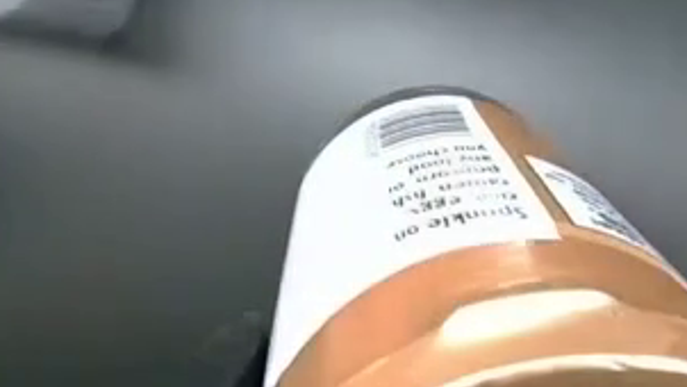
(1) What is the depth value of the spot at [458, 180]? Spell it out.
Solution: Nine centimetres
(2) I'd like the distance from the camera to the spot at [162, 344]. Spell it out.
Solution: Thirty-nine centimetres
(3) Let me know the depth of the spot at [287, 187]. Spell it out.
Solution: Thirty-seven centimetres
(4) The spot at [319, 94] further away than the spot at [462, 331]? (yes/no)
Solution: Yes
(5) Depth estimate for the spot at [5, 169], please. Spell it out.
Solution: Forty-two centimetres
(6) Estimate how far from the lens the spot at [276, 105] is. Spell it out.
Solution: Thirty-seven centimetres
